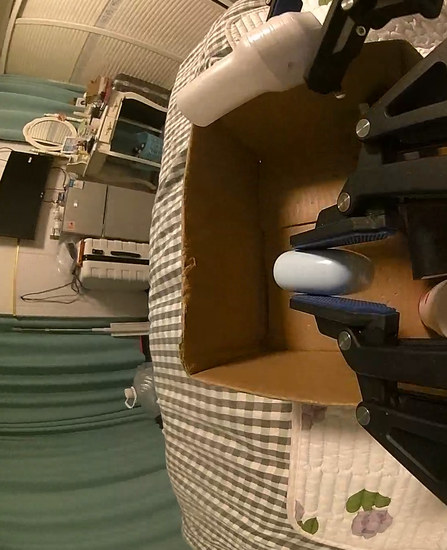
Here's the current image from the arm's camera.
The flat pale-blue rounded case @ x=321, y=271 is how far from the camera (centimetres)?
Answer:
10.0 cm
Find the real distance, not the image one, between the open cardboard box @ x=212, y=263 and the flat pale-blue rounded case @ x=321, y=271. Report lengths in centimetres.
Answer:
9.4 cm
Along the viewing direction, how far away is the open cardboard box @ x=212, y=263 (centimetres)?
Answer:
17.9 cm
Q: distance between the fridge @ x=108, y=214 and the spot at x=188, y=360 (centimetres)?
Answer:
168.9 cm
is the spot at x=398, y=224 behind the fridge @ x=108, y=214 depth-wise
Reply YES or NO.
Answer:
NO
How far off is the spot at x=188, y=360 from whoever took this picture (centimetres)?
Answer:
14.7 cm
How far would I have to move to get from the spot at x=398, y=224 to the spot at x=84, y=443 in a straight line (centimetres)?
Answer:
204.4 cm
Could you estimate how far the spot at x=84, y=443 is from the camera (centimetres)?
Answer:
128.2 cm
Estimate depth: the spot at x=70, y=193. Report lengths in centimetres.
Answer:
140.7 cm
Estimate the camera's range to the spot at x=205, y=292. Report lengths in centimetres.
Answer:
16.9 cm
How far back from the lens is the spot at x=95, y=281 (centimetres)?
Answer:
150.6 cm
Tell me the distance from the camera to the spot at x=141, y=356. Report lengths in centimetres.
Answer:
200.2 cm
